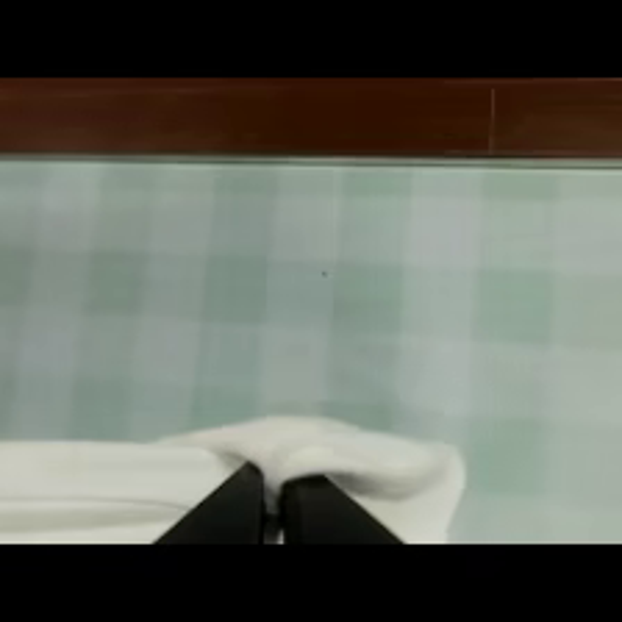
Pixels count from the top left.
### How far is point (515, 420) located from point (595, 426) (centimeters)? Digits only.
3.8

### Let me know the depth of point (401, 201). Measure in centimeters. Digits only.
36.7

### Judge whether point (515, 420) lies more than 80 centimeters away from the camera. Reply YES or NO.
NO

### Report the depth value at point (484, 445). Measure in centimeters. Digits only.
33.7

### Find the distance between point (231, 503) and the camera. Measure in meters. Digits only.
0.152

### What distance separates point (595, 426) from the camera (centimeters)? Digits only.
32.5

